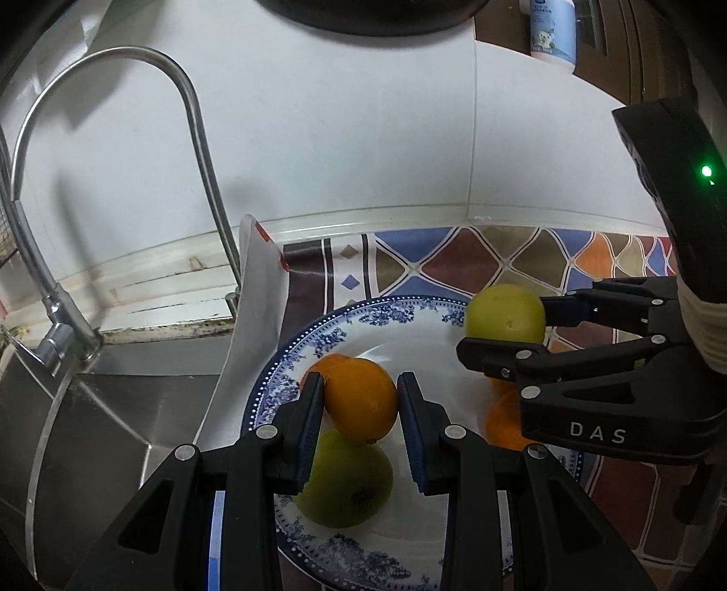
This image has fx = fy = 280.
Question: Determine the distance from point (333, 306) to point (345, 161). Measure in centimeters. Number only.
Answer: 13.5

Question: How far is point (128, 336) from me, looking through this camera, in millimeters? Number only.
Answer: 249

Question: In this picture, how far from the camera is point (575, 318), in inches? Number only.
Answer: 5.0

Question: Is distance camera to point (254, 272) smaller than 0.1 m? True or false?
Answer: False

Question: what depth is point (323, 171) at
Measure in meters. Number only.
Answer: 0.238

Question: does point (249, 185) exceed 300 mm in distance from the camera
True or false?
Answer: False

